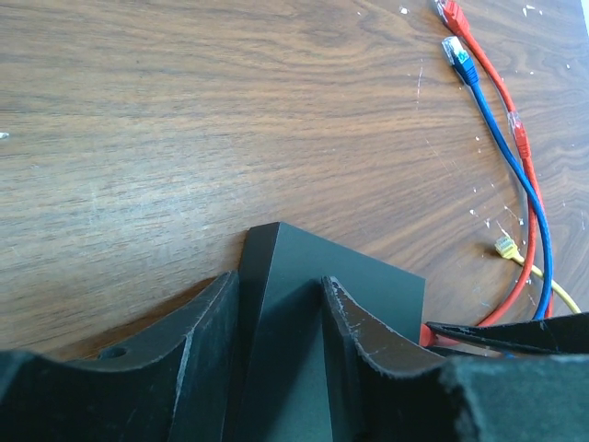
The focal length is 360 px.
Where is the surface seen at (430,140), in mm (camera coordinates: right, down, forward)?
(94, -61, 260)

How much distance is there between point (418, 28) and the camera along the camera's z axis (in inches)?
10.59

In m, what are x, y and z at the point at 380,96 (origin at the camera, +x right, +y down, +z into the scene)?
(0.052, -0.083, 0.232)

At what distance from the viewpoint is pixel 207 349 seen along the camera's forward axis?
0.293ft

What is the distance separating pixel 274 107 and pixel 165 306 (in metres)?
0.11

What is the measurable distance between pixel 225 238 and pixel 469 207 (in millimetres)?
208

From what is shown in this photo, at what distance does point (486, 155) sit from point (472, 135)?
0.081ft

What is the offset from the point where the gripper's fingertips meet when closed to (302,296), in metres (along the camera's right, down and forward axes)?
(0.009, 0.006, 0.001)

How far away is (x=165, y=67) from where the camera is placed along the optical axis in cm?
14.8

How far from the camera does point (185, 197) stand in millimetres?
147

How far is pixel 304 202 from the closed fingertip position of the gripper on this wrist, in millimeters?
51

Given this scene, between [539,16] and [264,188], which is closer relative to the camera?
[264,188]

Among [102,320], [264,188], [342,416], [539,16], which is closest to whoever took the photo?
[342,416]

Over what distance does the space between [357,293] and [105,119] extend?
12.7 centimetres

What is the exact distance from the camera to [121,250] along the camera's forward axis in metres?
0.13

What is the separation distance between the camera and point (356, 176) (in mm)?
209

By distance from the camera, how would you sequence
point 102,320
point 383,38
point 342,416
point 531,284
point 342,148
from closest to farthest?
point 342,416 → point 102,320 → point 342,148 → point 383,38 → point 531,284

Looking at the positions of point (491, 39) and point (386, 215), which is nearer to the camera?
point (386, 215)

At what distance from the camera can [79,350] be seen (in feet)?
0.39

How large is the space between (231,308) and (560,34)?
0.59m

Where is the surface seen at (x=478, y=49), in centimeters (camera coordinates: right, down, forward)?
(15.5, -15.3, 31.0)

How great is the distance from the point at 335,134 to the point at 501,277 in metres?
0.20

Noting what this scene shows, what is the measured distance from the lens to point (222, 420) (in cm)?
10.9

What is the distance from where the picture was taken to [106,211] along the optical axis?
129mm

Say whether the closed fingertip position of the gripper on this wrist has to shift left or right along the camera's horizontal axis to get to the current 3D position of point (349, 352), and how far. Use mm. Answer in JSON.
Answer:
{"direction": "right", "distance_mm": 19}

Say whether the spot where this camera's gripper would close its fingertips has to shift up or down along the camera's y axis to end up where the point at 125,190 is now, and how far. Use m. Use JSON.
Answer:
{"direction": "up", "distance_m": 0.037}

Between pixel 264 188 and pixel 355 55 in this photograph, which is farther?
pixel 355 55
